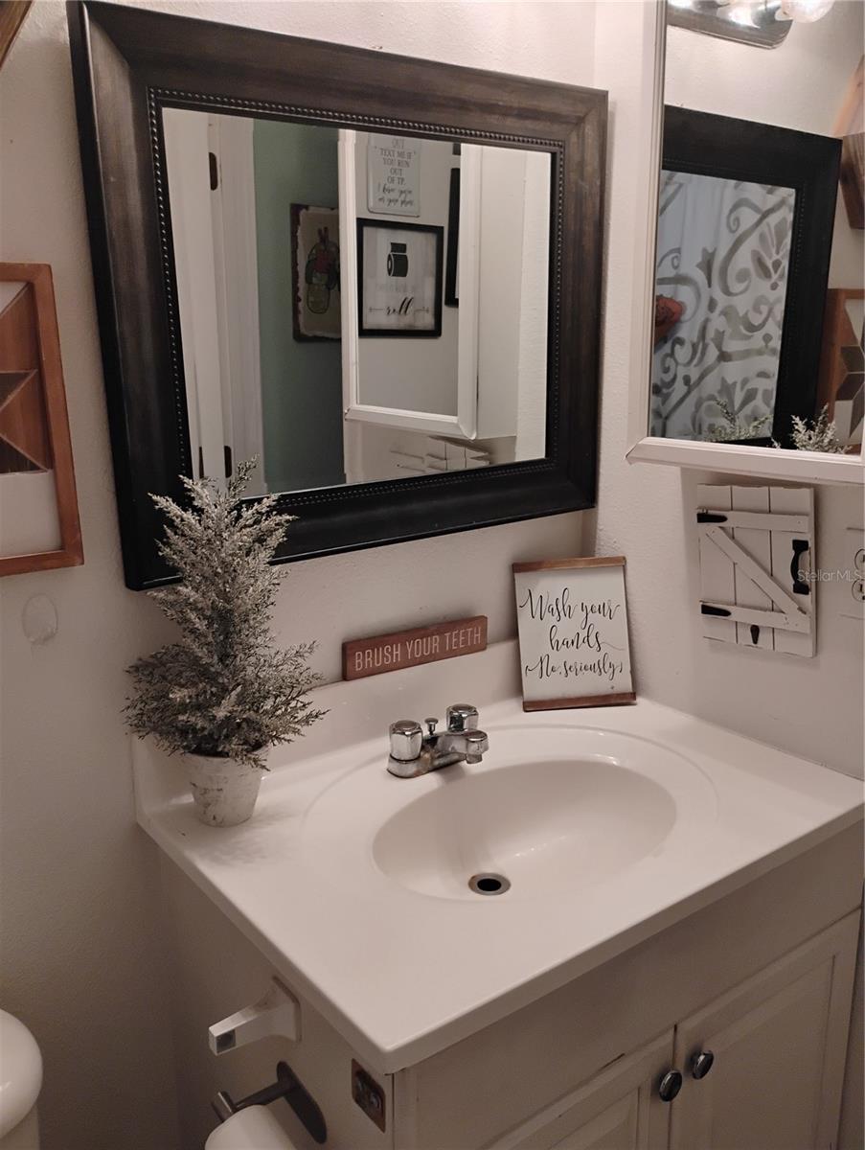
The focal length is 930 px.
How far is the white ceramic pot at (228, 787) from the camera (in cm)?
119.6
